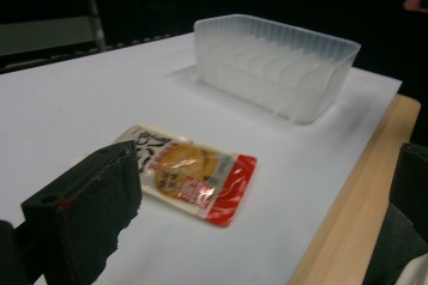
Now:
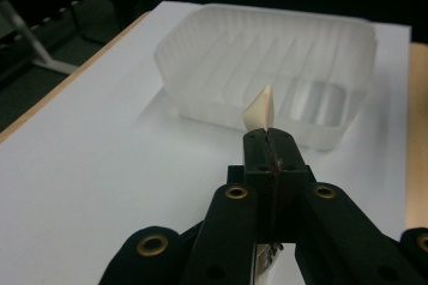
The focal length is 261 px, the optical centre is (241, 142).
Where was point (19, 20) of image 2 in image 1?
[101, 34]
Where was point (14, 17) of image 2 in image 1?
[98, 31]
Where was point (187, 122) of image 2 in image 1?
[201, 85]
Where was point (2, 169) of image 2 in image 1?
[54, 75]
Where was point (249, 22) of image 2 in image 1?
[271, 32]
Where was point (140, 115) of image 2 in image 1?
[168, 74]
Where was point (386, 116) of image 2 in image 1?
[360, 119]
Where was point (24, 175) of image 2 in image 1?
[67, 81]
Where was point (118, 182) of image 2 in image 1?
[132, 101]
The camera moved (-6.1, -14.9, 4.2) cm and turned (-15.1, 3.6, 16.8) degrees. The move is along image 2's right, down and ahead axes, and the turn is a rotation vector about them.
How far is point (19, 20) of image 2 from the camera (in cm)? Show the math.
Match in image 1: (101, 34)
Lens distortion: small
Without the rotation = (101, 34) rotated by (15.1, -3.6, -16.8) degrees = (16, -4)
Shift in y = -4 - 20 = -24 px
Pixels from centre = -4 - 142 = -146 px
Depth = (focal length * move down - pixels from centre * move ahead) / shift = (261 * (-14.9) - (-146) * 4.2) / (-24) = (-3888.9 - (-613.2)) / (-24) = -3275.7 / (-24) = 136.5 cm
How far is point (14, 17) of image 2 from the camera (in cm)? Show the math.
Match in image 1: (98, 31)
Lens distortion: small
Without the rotation = (98, 31) rotated by (15.1, -3.6, -16.8) degrees = (10, -7)
Shift in y = -7 - 17 = -24 px
Pixels from centre = -7 - 142 = -149 px
Depth = (focal length * move down - pixels from centre * move ahead) / shift = (261 * (-14.9) - (-149) * 4.2) / (-24) = (-3888.9 - (-625.8)) / (-24) = -3263.1 / (-24) = 136.0 cm
